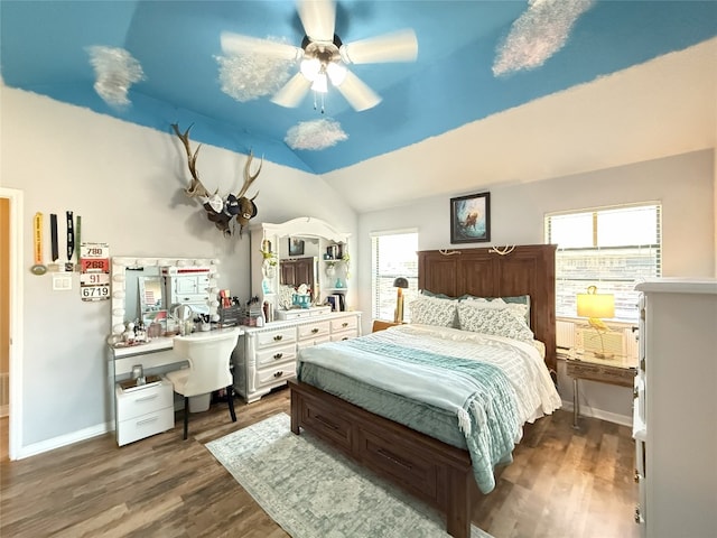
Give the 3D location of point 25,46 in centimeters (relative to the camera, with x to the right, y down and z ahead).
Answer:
(-217, -144, 192)

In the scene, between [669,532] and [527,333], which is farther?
[527,333]

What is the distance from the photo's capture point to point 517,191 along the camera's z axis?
11.3 ft

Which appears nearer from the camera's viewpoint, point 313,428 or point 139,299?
point 313,428

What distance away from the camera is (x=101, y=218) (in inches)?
107

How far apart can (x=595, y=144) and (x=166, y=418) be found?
4.68 meters

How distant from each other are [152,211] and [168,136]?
2.68ft

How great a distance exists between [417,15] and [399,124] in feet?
4.34

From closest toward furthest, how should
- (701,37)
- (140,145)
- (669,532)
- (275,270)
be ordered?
(669,532), (701,37), (140,145), (275,270)

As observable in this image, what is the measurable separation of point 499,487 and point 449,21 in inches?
123

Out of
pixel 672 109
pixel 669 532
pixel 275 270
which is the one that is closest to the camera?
pixel 669 532

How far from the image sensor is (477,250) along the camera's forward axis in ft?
12.1

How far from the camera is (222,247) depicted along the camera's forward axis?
357 centimetres

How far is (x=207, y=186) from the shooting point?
135 inches

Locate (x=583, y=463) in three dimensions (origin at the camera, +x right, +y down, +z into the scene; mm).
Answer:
(1712, 1481, 2250)

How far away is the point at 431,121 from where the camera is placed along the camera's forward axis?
3.04 m

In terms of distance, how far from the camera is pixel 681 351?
3.69ft

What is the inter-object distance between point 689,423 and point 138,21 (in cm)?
353

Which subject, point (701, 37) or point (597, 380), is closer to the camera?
point (701, 37)

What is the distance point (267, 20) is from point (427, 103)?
1.53 metres

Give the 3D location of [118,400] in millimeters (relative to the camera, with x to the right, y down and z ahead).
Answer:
(-2019, 1106, 2480)

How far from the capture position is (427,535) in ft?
5.40

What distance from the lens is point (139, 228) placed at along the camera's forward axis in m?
2.95
